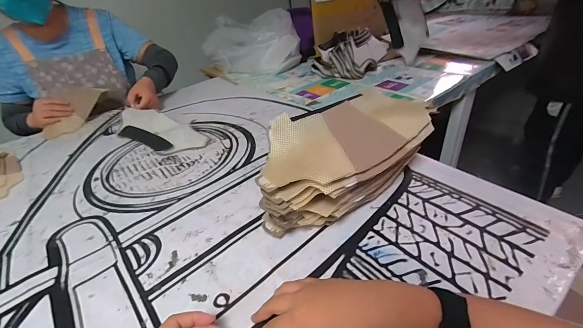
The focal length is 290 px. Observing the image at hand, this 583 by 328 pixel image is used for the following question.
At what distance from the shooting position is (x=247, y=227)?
486 mm

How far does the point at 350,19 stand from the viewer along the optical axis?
1478 millimetres

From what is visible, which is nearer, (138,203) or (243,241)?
(243,241)

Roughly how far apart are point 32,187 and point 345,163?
0.741 meters

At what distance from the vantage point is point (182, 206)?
55.1 cm

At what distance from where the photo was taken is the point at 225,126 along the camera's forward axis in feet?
2.737

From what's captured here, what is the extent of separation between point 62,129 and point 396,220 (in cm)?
105.5

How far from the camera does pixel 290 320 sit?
0.297m

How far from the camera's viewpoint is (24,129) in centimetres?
106.1

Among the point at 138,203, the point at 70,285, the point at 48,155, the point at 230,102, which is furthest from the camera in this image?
the point at 230,102

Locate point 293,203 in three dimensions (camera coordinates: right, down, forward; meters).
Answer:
(0.002, 0.056, 0.408)

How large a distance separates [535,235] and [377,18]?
1.385m

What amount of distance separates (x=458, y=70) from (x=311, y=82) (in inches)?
23.28

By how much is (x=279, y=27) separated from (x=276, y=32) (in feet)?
0.109

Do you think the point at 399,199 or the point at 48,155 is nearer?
the point at 399,199

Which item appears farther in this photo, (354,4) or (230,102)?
(354,4)

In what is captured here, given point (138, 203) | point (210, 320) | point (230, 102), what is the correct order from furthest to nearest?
point (230, 102), point (138, 203), point (210, 320)

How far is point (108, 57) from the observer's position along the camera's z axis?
1138mm

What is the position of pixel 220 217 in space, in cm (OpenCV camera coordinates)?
(-12.5, 9.5, 51.1)

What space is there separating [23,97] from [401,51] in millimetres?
1477

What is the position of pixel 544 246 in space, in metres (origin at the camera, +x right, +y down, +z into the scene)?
(0.350, 0.113, 0.401)

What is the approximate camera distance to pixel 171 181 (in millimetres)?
626

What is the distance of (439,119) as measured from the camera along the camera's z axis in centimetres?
120.4
